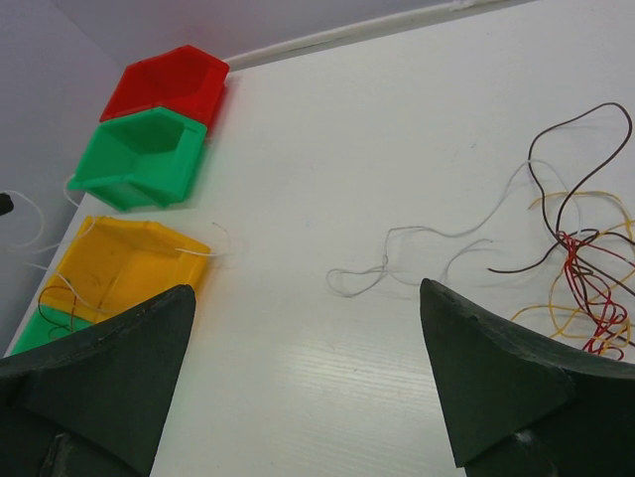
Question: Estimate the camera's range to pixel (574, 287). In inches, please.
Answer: Pixel (574, 287) has a depth from the camera of 11.1 in.

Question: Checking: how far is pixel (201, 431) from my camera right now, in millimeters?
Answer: The distance from the camera to pixel (201, 431) is 384 mm.

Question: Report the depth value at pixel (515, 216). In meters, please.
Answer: Seen from the camera, pixel (515, 216) lies at a depth of 0.339 m.

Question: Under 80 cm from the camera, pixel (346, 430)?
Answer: yes

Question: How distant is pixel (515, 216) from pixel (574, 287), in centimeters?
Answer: Pixel (515, 216) lies at a distance from pixel (574, 287) of about 8.1 cm.

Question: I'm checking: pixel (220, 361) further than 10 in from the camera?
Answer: yes

